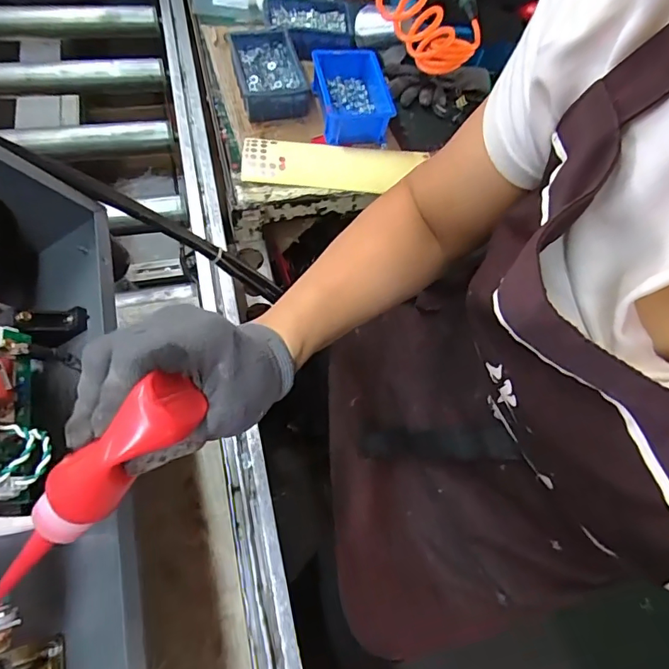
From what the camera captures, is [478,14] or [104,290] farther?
[478,14]

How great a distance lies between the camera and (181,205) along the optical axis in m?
0.647

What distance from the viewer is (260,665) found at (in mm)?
418

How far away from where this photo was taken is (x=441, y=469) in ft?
1.452

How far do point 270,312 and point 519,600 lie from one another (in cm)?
33.3

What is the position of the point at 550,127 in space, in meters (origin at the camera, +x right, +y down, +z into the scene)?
(0.112, -0.108, 0.242)

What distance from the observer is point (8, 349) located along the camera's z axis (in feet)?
1.070

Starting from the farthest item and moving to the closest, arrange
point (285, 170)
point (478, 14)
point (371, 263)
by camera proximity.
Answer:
point (478, 14), point (285, 170), point (371, 263)

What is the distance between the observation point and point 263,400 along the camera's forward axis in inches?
11.16

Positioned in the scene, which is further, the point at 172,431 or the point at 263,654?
the point at 263,654

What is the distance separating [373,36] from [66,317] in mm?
643

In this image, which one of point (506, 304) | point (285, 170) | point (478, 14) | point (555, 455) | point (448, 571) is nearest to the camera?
point (506, 304)

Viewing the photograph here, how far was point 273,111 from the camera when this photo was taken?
673mm

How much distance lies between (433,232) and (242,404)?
7.87 inches

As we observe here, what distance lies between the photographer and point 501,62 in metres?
0.750

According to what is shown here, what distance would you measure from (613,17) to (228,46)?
673 millimetres

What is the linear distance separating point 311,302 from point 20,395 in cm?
20.6

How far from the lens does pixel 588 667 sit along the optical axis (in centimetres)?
114.7

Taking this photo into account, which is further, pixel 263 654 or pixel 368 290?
pixel 263 654

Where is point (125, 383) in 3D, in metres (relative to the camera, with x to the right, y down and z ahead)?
(-0.099, 0.023, 0.224)

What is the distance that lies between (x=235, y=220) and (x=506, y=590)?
51.0 cm

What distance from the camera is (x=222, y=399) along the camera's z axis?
25.6cm

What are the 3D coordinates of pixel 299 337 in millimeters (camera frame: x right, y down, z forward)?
(-24, 2, 319)
